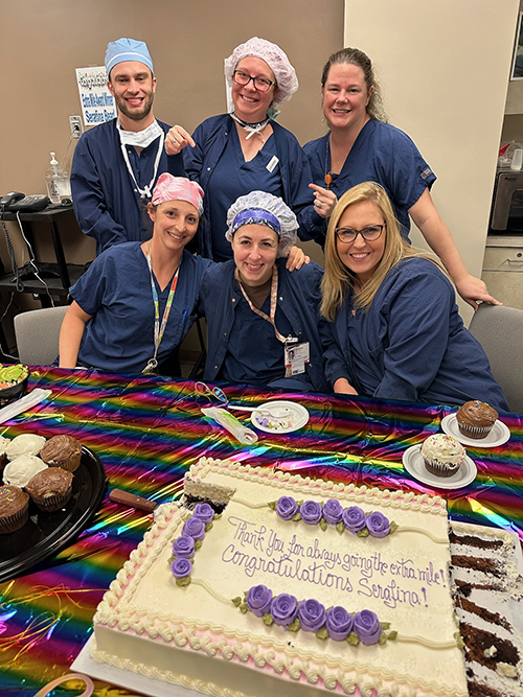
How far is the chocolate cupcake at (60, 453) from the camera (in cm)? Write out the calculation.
Edges: (40, 450), (80, 461)
Actual size ≈ 10.9 cm
Apparent size = √((80 - 40)² + (461 - 450)²) = 41 px
Focal length ≈ 490 px
Depth = focal length × actual size / apparent size = 490 × 10.9 / 41 = 130.3 cm
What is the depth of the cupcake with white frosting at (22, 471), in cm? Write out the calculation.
Edges: (5, 484), (37, 456)
Actual size ≈ 10.7 cm
Apparent size = √((37 - 5)² + (484 - 456)²) = 43 px
Depth = focal length × actual size / apparent size = 490 × 10.7 / 43 = 121.9 cm
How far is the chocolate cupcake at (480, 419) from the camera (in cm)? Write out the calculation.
Edges: (455, 417), (498, 417)
Actual size ≈ 12.0 cm
Apparent size = 498 - 455 = 43 px
Depth = focal length × actual size / apparent size = 490 × 12.0 / 43 = 136.7 cm
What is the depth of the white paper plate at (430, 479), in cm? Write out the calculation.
Edges: (402, 460), (476, 477)
Actual size ≈ 19.7 cm
Apparent size = √((476 - 402)² + (477 - 460)²) = 76 px
Depth = focal length × actual size / apparent size = 490 × 19.7 / 76 = 127.0 cm
